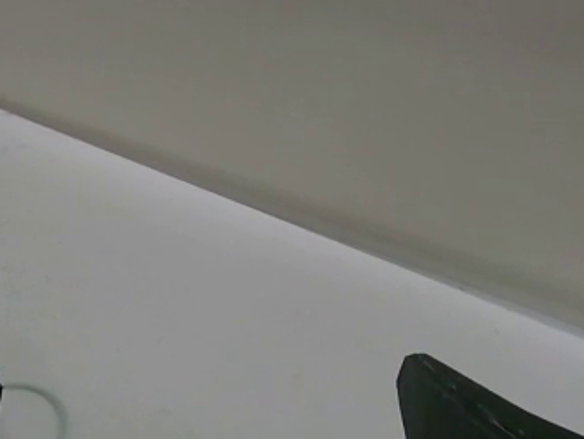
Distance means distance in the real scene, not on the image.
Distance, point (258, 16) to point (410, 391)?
About 56.6 cm.
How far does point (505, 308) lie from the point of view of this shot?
It's 69.3 cm away.
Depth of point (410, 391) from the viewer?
Its depth is about 14.2 cm.
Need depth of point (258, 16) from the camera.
Point (258, 16) sits about 66.1 cm away.
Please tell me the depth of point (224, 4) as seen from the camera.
Somewhere near 66.7 cm.
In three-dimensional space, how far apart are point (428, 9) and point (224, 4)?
Somewhere around 18.7 cm.
